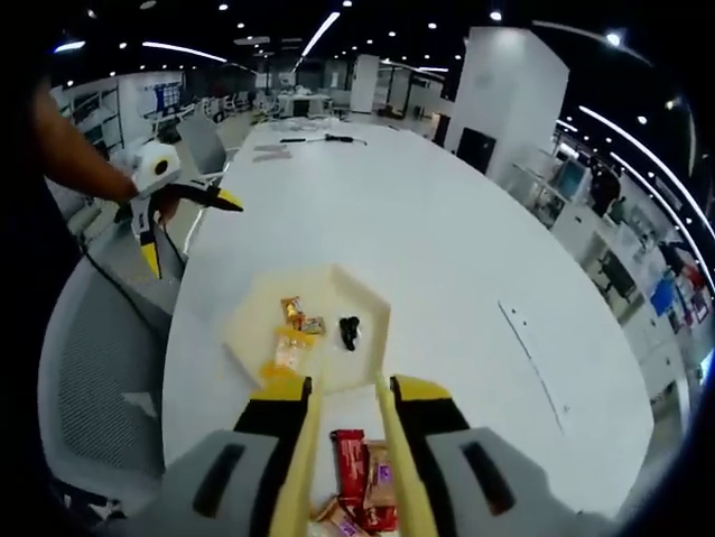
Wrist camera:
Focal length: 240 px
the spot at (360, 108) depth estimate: 515 cm
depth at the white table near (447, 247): 50 cm
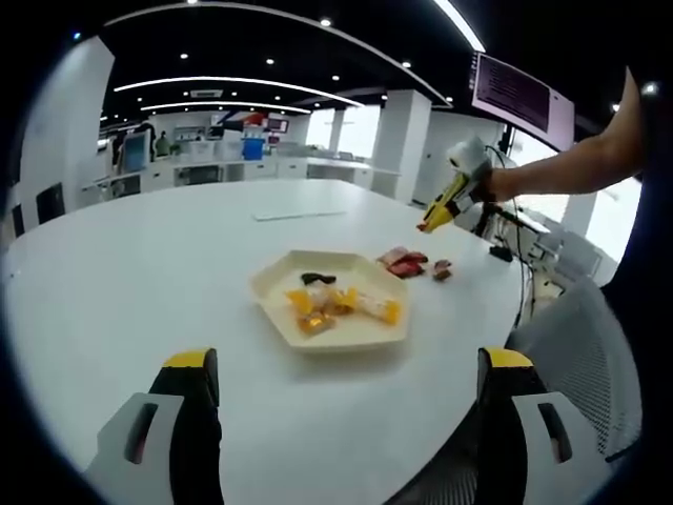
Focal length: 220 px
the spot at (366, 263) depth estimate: 37 cm
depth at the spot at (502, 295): 39 cm
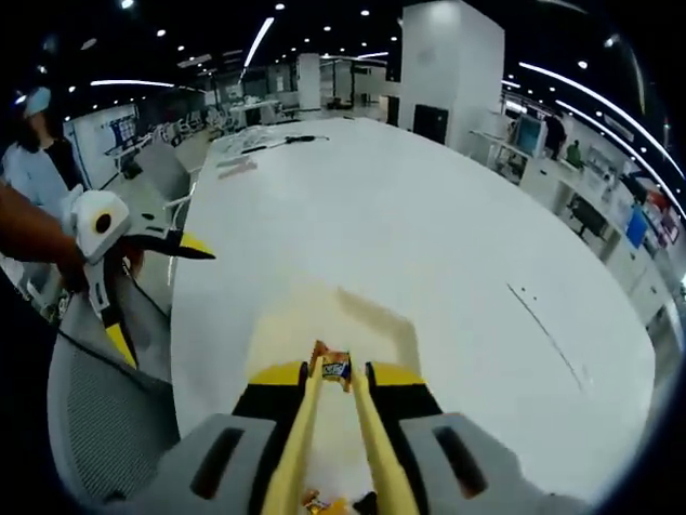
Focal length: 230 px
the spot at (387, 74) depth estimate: 258 cm
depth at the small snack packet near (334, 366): 12 cm
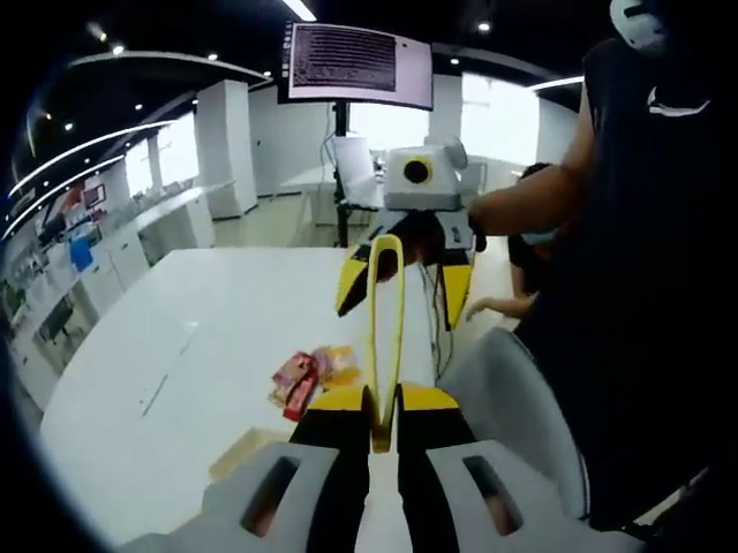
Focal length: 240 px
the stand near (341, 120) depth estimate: 79 cm
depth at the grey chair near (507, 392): 27 cm
